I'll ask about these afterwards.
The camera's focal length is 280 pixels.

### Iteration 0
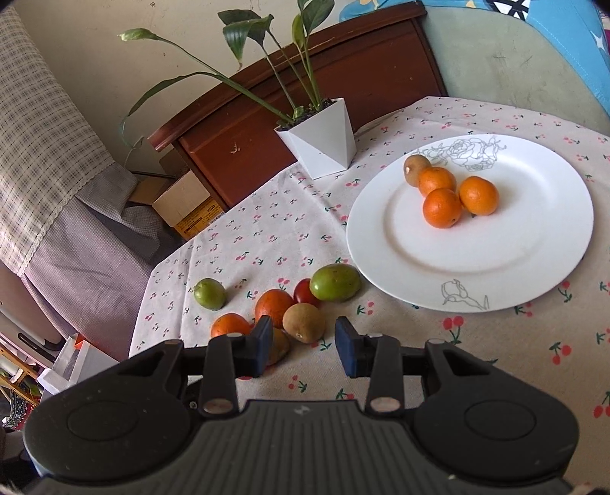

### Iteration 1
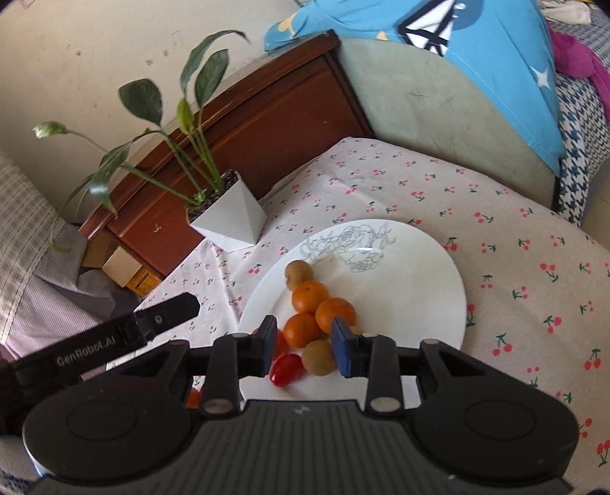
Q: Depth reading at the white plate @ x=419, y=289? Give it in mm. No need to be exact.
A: around 203 millimeters
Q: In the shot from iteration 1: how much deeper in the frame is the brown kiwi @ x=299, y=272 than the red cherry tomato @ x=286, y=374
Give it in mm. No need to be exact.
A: around 48 millimeters
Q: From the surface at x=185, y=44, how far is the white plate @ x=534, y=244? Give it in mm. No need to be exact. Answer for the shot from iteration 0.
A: around 851 millimeters
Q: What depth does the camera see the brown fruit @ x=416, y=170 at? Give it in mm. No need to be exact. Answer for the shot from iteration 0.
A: around 220 millimeters
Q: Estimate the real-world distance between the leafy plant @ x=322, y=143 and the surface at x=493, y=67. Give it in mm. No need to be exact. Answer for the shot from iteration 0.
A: around 293 millimeters
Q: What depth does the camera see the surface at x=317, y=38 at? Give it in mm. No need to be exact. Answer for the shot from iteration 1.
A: around 323 millimeters
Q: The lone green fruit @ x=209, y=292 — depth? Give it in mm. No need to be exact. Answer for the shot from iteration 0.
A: around 254 millimeters
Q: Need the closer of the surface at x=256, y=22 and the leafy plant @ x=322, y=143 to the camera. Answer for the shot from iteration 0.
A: the surface at x=256, y=22
